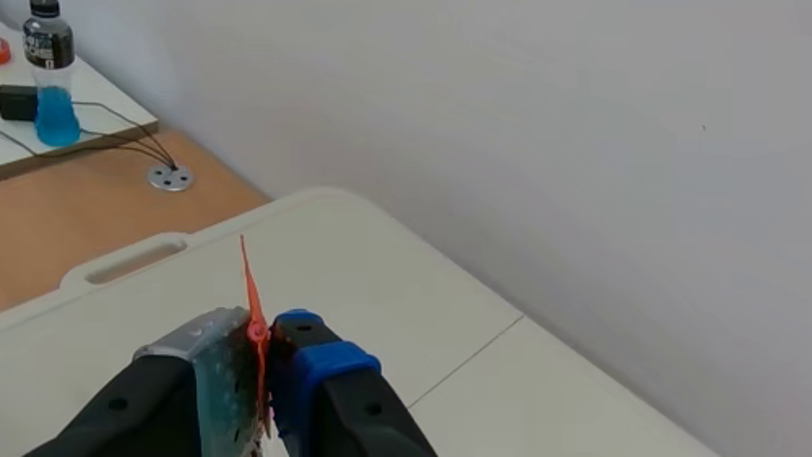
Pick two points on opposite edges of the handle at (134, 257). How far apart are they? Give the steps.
Physical size ≈ 13.1 cm
Opposite edges: (60, 287), (189, 235)
Apparent size = √((189 - 60)² + (287 - 235)²) = 139 px
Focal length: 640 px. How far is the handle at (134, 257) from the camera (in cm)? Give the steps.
Distance from the camera = focal length × physical size / apparent size = 640 × 13.1 / 139 = 60.3 cm
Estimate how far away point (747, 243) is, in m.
0.58
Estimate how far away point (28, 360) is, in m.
0.49
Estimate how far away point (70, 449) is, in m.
0.08
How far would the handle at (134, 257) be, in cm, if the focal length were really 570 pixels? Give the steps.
Distance from the camera = focal length × physical size / apparent size = 570 × 13.1 / 139 = 53.7 cm
